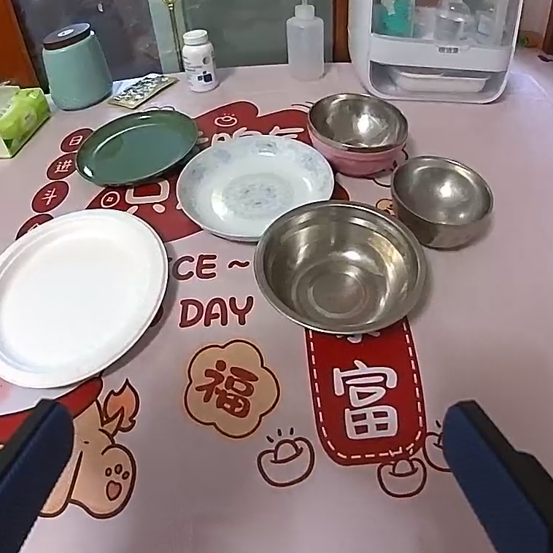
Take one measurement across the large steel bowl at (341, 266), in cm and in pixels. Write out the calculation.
True span ≈ 15.5 cm
Edge pixels: (254, 268), (428, 268)
Apparent span = 428 - 254 = 174 px
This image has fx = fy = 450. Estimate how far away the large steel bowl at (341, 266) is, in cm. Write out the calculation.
Distance = focal length · true span / apparent span = 450 · 15.5 / 174 = 40.1 cm
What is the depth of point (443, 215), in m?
0.443
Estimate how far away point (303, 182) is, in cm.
51.7
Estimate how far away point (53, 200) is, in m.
0.554
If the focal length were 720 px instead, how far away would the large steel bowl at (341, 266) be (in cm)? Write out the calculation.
Distance = focal length · true span / apparent span = 720 · 15.5 / 174 = 64.1 cm
